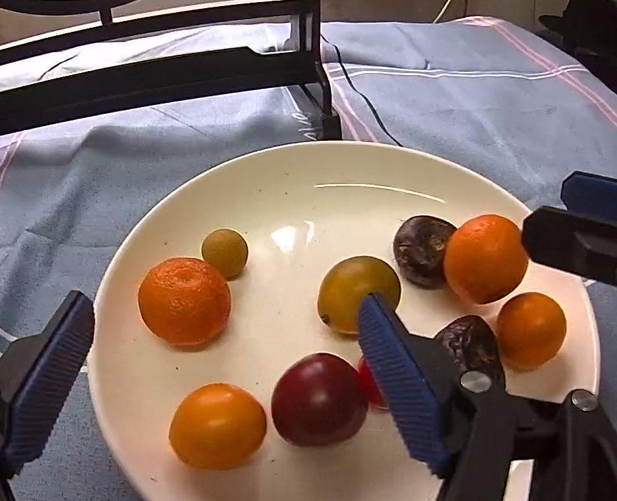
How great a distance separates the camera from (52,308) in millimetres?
209

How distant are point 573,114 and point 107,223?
48.7 centimetres

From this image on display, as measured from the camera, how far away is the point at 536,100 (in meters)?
0.416

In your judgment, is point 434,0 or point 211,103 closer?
point 211,103

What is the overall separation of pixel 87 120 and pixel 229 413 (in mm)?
325

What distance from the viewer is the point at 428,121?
0.372 m

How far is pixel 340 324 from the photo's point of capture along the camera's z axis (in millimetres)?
191

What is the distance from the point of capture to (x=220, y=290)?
7.50 inches

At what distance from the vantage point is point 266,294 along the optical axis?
0.224 metres

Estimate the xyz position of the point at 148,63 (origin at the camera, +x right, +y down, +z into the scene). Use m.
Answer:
(-0.131, -0.157, 0.307)

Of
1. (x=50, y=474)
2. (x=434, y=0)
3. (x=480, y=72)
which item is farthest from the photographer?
(x=434, y=0)

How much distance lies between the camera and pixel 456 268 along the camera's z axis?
196mm

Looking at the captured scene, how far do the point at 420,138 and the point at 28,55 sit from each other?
0.346 metres

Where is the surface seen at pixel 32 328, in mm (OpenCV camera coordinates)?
(-152, 50, 195)

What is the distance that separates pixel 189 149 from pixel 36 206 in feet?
0.443

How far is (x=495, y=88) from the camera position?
1.409ft

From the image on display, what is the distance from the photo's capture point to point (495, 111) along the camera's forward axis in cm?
39.2

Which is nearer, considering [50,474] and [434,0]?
[50,474]

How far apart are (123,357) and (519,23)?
4.449ft

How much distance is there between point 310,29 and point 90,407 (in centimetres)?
32.2

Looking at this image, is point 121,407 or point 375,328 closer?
point 375,328

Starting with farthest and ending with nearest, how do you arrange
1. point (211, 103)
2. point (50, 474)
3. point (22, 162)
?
1. point (211, 103)
2. point (22, 162)
3. point (50, 474)

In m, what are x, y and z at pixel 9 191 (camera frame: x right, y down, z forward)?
(-0.238, -0.041, 0.270)
